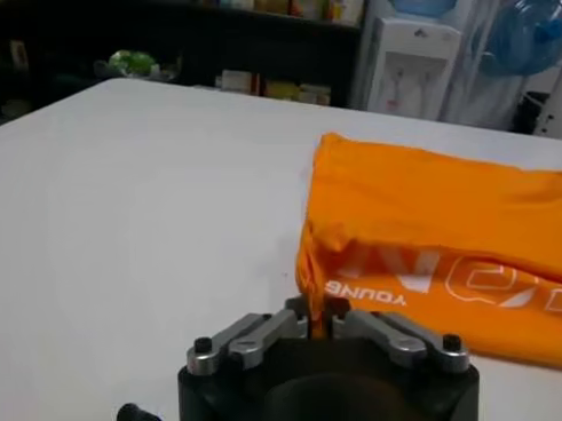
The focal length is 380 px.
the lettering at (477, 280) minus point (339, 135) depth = -228 millimetres
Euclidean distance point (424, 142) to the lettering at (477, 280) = 291 millimetres
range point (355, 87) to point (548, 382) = 1677 millimetres
